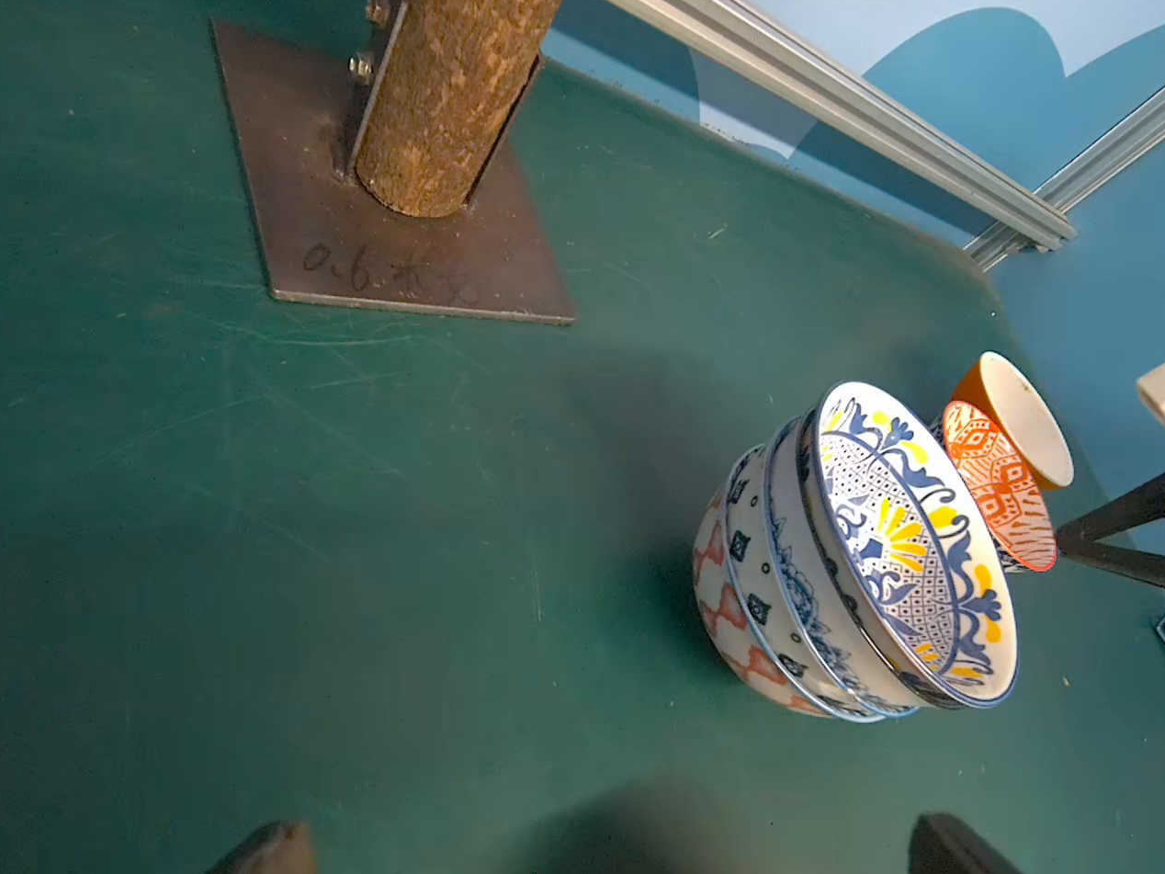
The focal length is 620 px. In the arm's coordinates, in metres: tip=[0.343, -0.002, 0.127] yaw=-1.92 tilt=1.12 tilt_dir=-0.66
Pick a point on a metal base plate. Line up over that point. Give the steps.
Metal base plate: at (411, 261)
Spot straight below the gripper: (403, 854)
Offset right in the image ≈ -0.037 m
Offset up in the image ≈ 0.206 m
Image right, in the arm's axes = (cos(yaw), sin(yaw)) = (cos(-1.92), sin(-1.92)) = (-0.342, -0.940)
Image up, in the arm's axes = (-sin(yaw), cos(yaw)) = (0.940, -0.342)
Move = offset right × image right + offset up × image up = -0.037 × (-0.342, -0.940) + 0.206 × (0.940, -0.342) = (0.206, -0.036) m
Target = tip + move = (0.343, -0.002) + (0.206, -0.036) = (0.549, -0.038) m
Length of the move = √(0.206² + (-0.036)²) = 0.209 m
Lined up to begin with (within 0.02 m)? 0.209 ≥ 0.02, so no
